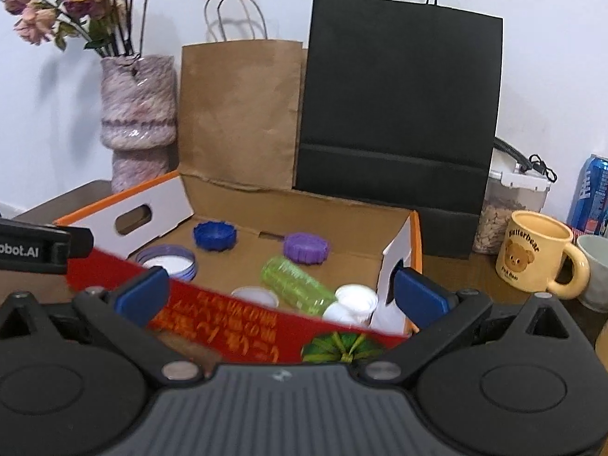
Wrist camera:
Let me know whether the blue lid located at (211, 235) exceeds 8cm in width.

no

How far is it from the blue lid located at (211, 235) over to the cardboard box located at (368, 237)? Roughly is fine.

about 19cm

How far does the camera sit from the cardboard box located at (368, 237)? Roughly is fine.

about 42cm

